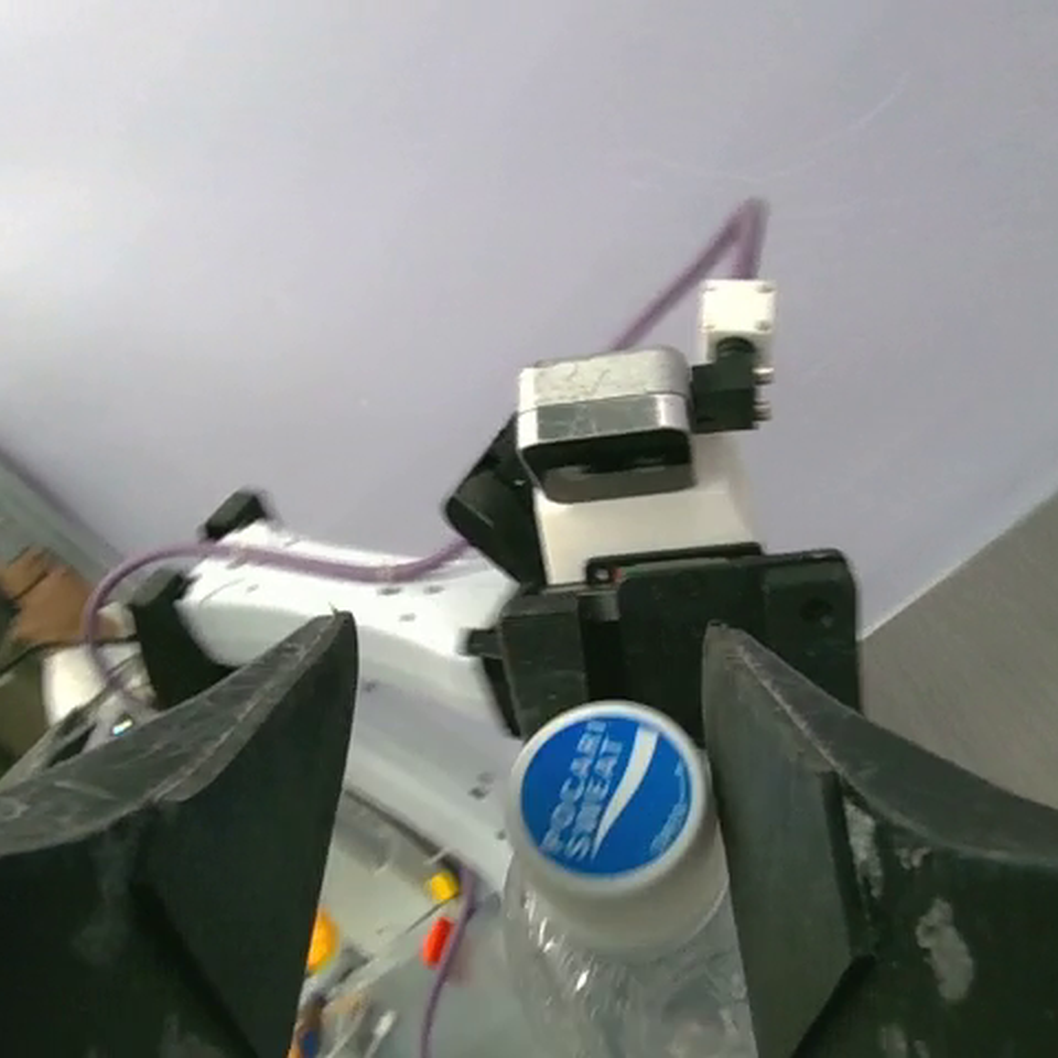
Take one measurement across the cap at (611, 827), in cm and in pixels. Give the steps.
Actual span ≈ 3.4 cm
Edges: (590, 706), (632, 947)
Apparent span = √((632 − 590)² + (947 − 706)²) = 245 px
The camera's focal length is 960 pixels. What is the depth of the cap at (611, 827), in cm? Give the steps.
Depth = focal length × actual span / apparent span = 960 × 3.4 / 245 = 13.3 cm
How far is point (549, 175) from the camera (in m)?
0.707
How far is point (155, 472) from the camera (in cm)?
81.0
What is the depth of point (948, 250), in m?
0.720
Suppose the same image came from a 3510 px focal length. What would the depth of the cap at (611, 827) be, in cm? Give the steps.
Depth = focal length × actual span / apparent span = 3510 × 3.4 / 245 = 48.7 cm
